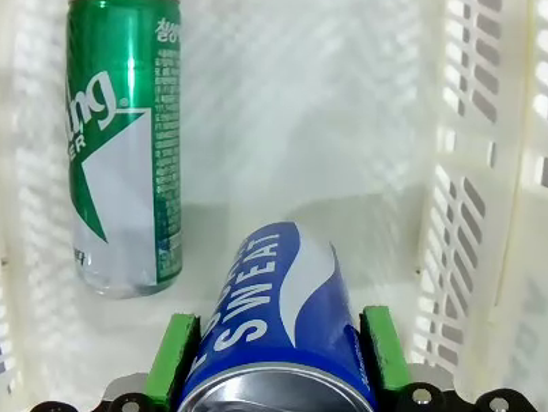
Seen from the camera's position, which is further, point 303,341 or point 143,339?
point 143,339

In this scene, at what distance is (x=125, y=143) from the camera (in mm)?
200

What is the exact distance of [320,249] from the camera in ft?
0.569

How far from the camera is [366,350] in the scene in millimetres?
133

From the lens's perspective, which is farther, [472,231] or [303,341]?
[472,231]

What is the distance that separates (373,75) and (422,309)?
0.129 m

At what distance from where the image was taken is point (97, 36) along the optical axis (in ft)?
0.607

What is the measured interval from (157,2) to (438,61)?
0.478ft

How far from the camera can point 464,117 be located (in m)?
0.212

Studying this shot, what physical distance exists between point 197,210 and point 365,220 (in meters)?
0.089

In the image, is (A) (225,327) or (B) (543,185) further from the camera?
(B) (543,185)

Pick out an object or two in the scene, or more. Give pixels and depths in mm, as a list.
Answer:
- blue can (275, 317): 123 mm

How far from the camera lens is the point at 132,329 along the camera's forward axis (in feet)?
0.887

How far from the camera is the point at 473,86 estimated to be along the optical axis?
20.2cm

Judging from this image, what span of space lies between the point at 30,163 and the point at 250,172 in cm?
11.9

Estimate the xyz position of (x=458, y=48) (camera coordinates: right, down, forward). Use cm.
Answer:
(8.8, -7.5, 21.7)

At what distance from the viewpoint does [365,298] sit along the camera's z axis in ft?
0.901

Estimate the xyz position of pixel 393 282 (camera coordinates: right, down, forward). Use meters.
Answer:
(0.068, 0.043, 0.273)
